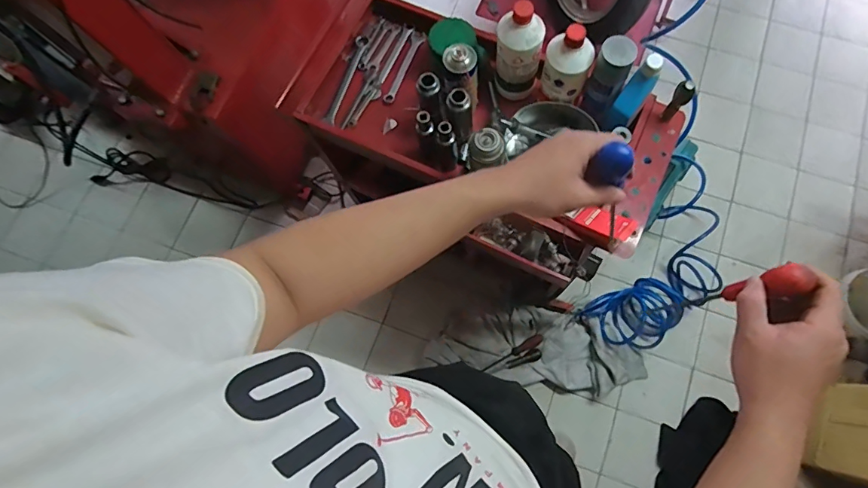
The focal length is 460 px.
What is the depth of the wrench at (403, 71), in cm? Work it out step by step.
Edges: (420, 34), (385, 104)
Actual span across the view ~ 17.3 cm
Span in the image = sqrt((420 - 385)**2 + (104 - 34)**2) = 78 px
Depth = focal length * actual span / span in the image = 460 * 17.3 / 78 = 102.0 cm
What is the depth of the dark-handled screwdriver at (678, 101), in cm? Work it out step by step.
Edges: (689, 80), (666, 121)
Actual span across the view ~ 9.0 cm
Span in the image = sqrt((689 - 666)**2 + (121 - 80)**2) = 47 px
Depth = focal length * actual span / span in the image = 460 * 9.0 / 47 = 88.1 cm
